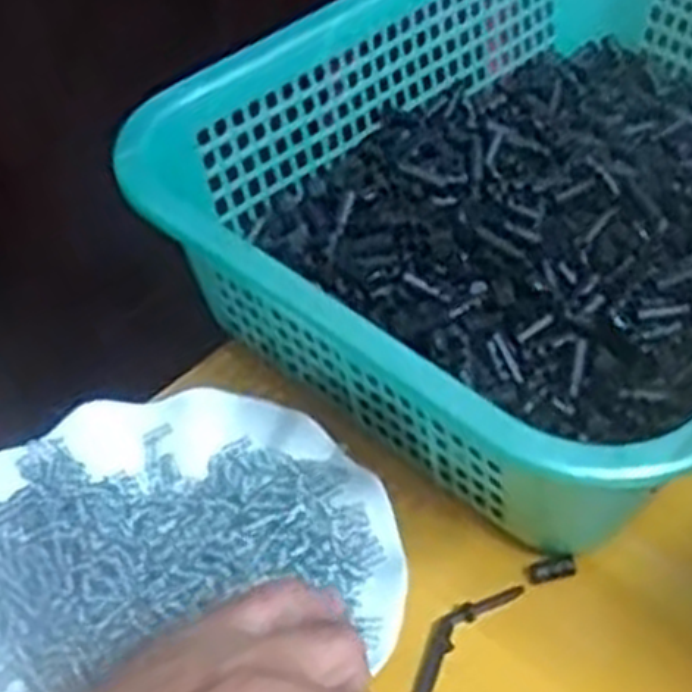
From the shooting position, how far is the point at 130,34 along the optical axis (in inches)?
35.85

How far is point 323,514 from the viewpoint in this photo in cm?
47.8

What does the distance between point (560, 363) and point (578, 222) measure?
8.7cm

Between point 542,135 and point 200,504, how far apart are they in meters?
0.27

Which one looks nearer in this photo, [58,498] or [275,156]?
[58,498]

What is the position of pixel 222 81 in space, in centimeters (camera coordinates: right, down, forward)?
(-5.6, -12.0, 56.2)

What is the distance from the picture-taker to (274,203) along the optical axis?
1.994 ft

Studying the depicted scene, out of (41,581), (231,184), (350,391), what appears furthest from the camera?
(231,184)

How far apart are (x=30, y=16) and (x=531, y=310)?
501 millimetres

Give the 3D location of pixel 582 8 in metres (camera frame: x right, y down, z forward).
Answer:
(0.140, -0.197, 0.713)

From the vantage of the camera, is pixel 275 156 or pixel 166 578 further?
pixel 275 156

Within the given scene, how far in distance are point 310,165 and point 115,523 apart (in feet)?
0.75

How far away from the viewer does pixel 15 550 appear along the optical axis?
1.521 ft

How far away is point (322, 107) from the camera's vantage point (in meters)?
0.61

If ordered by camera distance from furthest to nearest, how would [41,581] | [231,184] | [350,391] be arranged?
[231,184] > [350,391] > [41,581]

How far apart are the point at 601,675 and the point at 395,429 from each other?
5.24 inches

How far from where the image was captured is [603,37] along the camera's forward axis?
0.72m

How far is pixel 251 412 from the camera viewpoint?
0.52 meters

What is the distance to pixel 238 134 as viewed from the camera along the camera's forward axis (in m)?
0.58

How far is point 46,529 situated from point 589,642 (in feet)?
0.73

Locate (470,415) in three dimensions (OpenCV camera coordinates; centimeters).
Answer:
(4.7, 2.6, 43.6)

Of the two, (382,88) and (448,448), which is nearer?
(448,448)

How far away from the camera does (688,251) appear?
0.54m
